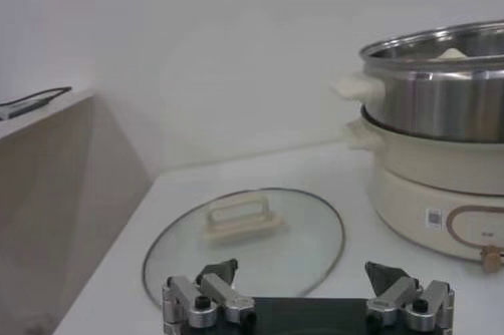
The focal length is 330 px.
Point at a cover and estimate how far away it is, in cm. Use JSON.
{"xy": [245, 241], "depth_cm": 46.6}
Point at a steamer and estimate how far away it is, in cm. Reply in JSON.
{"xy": [489, 150], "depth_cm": 29.2}
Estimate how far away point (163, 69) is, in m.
0.65
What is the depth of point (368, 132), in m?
0.39
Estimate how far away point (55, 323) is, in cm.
94.2
